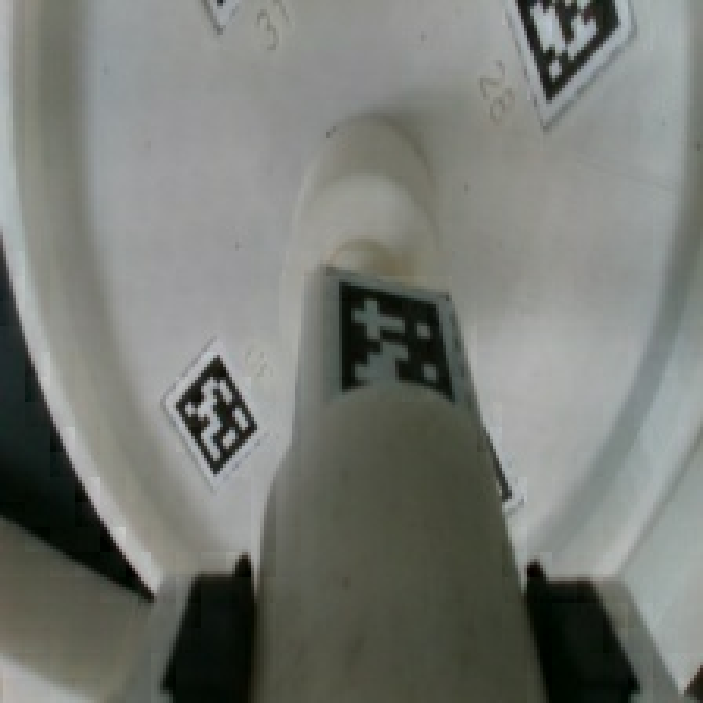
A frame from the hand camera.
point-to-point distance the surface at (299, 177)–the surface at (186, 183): 3 cm
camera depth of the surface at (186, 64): 13 cm
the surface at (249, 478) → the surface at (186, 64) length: 8 cm
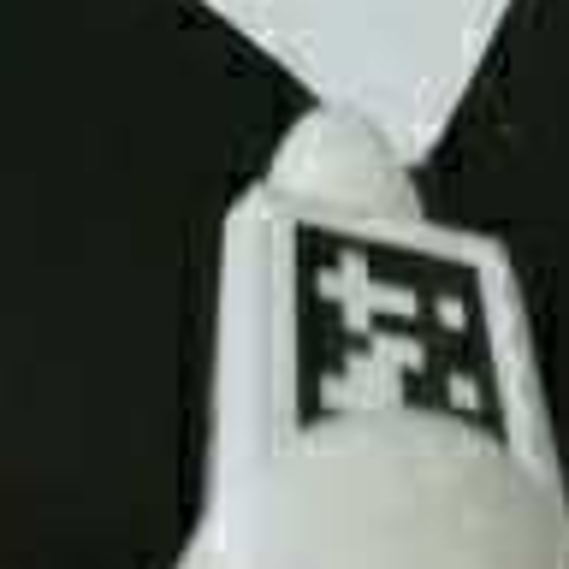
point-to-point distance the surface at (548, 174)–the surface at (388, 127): 3 cm
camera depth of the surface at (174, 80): 17 cm
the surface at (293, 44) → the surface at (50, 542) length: 7 cm
